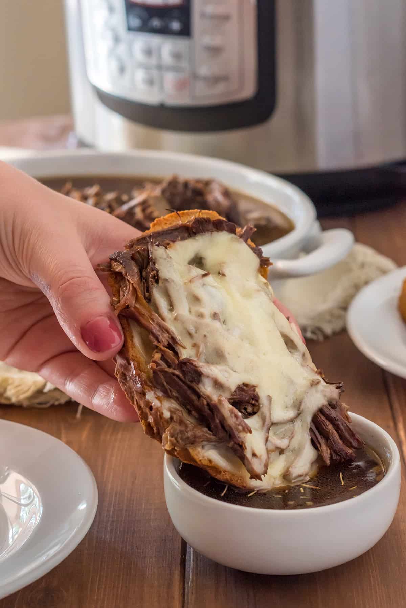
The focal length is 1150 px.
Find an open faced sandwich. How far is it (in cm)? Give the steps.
Position in the image: (221, 356)
Edges: (143, 234), (297, 483)
Span in the image = √((297 − 143)² + (483 − 234)²) = 293 px
Actual span ≈ 12.8 cm
Distance from the camera = focal length × actual span ÷ span in the image = 1150 × 12.8 ÷ 293 = 50.2 cm
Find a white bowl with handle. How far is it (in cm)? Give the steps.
Position in the image: (230, 177)
Edges: (9, 155), (350, 243)
Span in the image = √((350 − 9)² + (243 − 155)²) = 352 px
Actual span ≈ 24.0 cm
Distance from the camera = focal length × actual span ÷ span in the image = 1150 × 24.0 ÷ 352 = 78.4 cm
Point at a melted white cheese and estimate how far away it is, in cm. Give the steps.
Position in the image: (242, 349)
Edges: (187, 239), (306, 478)
Span in the image = √((306 − 187)² + (478 − 239)²) = 267 px
Actual span ≈ 11.8 cm
Distance from the camera = focal length × actual span ÷ span in the image = 1150 × 11.8 ÷ 267 = 50.8 cm
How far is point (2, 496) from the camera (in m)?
0.527
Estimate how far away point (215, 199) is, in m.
0.712
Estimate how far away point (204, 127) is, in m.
0.845
